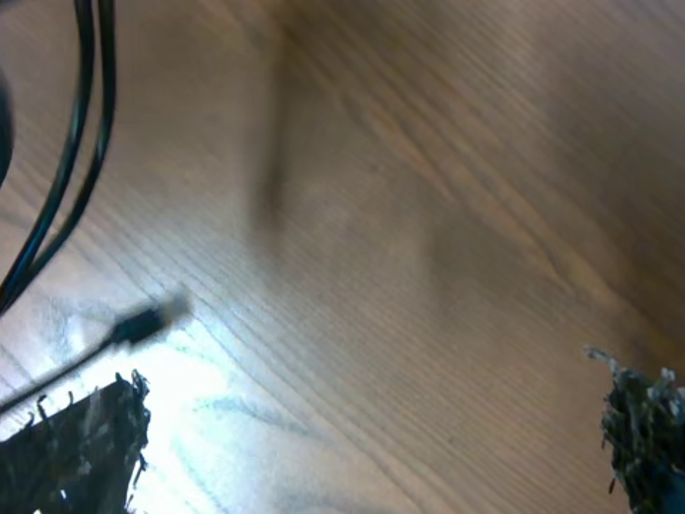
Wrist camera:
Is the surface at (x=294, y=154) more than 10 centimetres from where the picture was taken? yes
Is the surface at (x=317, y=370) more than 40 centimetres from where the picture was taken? no
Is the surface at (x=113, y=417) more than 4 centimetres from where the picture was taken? yes
